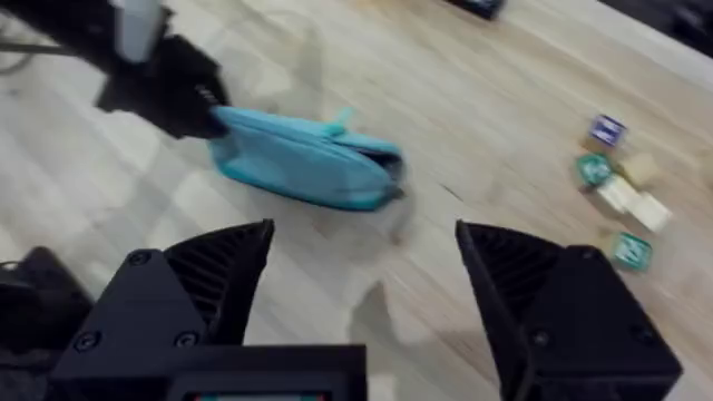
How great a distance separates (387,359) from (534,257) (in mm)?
325

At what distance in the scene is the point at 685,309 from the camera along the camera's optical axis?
1.331 ft

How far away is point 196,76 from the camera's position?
0.411m

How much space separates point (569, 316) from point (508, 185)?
14.58 inches

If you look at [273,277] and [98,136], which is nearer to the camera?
[273,277]

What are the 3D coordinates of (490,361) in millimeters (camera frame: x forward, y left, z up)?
(417, -132, -171)

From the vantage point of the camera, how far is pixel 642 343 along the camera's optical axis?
0.105 meters

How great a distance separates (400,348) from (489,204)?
187mm

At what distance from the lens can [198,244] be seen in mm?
155

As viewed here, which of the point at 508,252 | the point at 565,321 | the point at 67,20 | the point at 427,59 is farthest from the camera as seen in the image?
the point at 427,59

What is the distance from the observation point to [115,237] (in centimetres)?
51.8

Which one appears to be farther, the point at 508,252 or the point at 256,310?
the point at 256,310

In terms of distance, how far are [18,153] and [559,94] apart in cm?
73.2

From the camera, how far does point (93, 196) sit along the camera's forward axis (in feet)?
1.772

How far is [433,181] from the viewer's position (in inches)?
18.87

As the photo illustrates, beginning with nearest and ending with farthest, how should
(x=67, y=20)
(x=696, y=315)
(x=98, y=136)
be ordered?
1. (x=67, y=20)
2. (x=696, y=315)
3. (x=98, y=136)

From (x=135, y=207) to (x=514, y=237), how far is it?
1.670 feet

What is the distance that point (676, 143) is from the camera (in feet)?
1.484

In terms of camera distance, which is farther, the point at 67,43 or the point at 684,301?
the point at 684,301

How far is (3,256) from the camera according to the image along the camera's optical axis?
0.534m

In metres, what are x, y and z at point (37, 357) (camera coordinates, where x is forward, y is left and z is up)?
(0.420, 0.334, -0.168)

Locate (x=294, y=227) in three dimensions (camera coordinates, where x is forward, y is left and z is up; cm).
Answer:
(48.8, 8.0, -4.0)

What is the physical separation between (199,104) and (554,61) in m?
0.415
